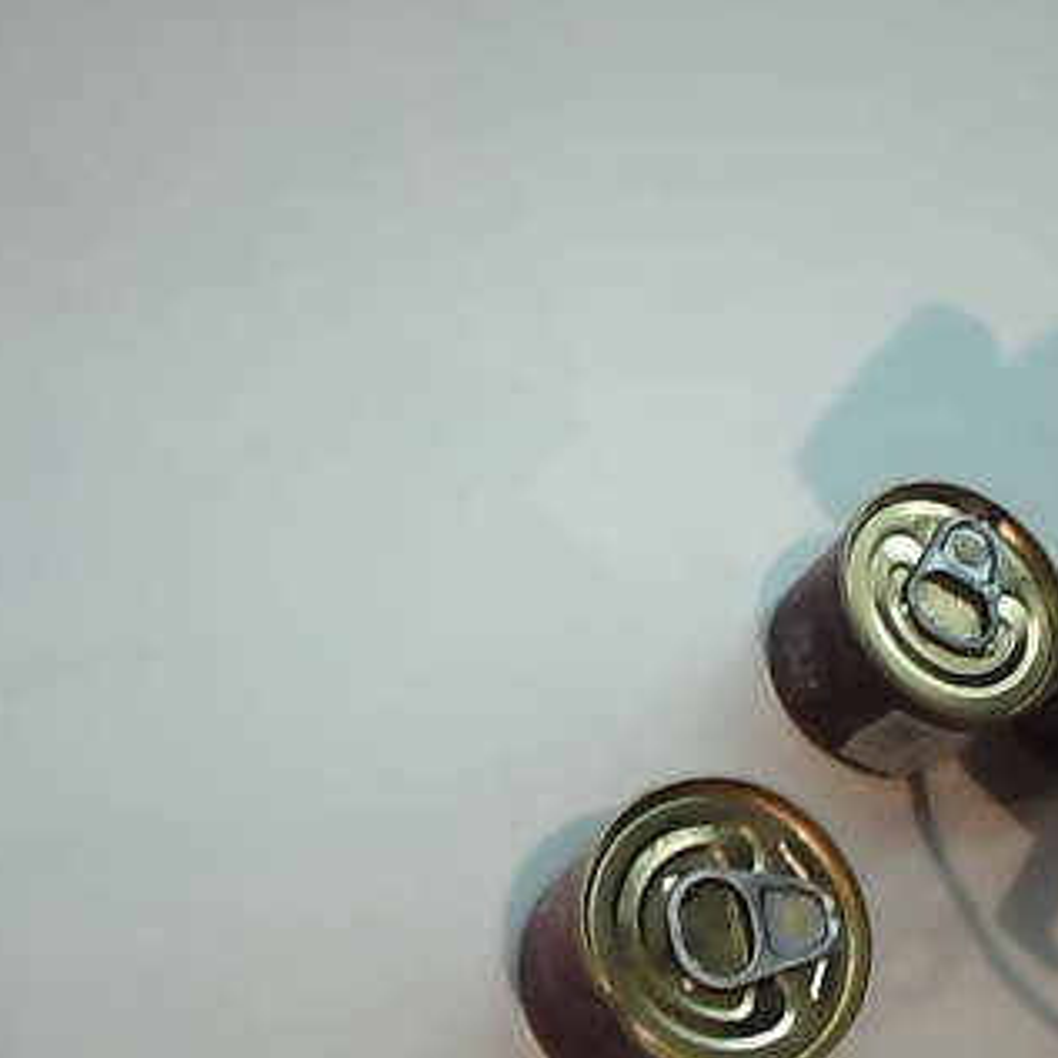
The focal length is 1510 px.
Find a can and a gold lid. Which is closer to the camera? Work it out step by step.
Can: at (695, 956), depth ≈ 25.2 cm
Gold lid: at (949, 589), depth ≈ 30.6 cm
Compare the depths: 25.2 < 30.6
Answer: can
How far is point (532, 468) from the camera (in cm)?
32.0
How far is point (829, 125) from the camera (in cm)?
39.9
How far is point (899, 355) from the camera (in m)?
0.377
